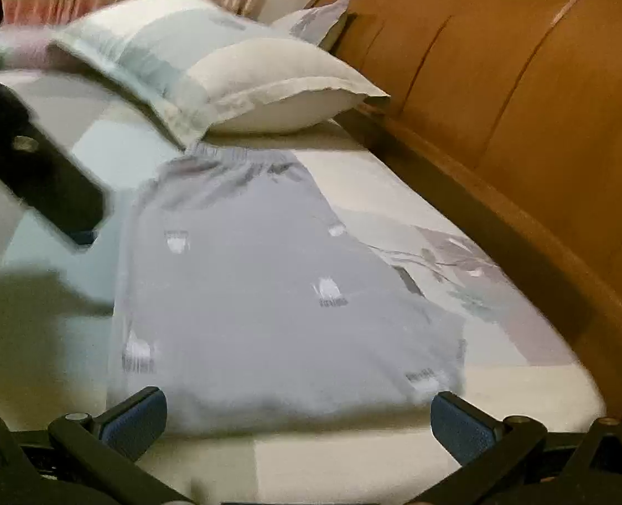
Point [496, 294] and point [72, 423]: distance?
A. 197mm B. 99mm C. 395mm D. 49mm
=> C
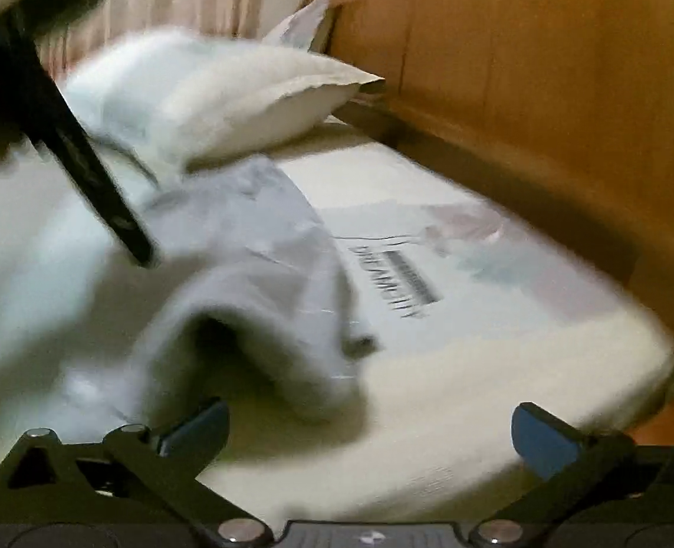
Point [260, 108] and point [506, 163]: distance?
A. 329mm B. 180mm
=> A
